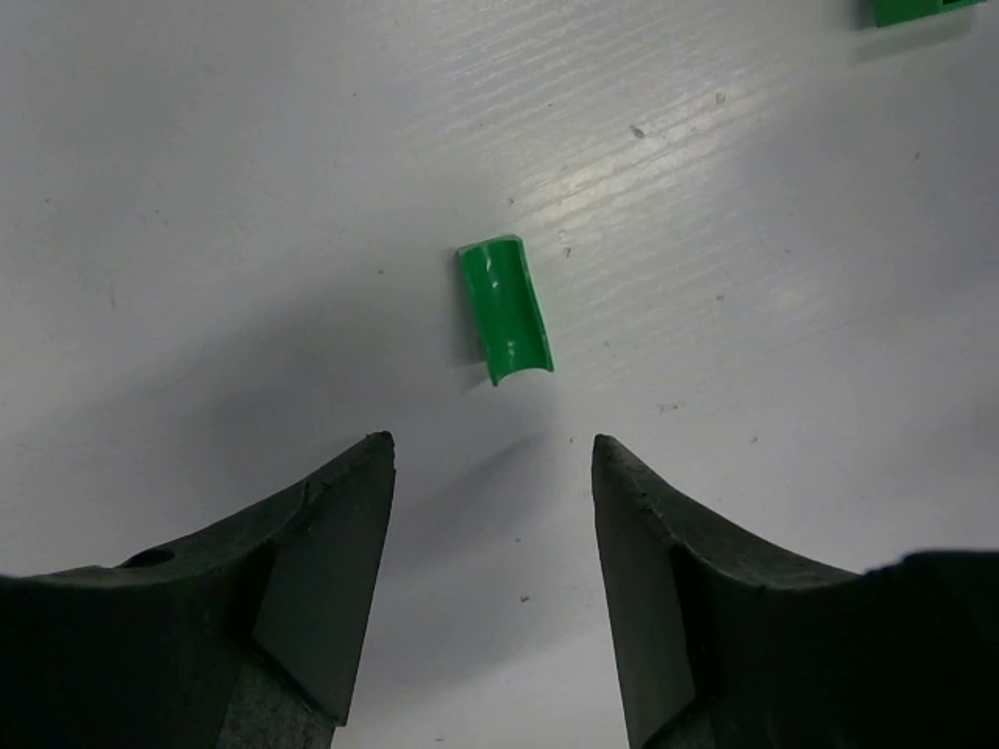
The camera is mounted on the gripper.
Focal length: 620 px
What's your best estimate of how long the green container at (494,266) is in centimeters? Just the number. 3.3
How far does the green container at (494,266) lie from the point of view of this shot in centimeters? Just the number. 15.1
To grasp the green container at (494,266), what opening width is needed in centimeters? Just the number. 1.5
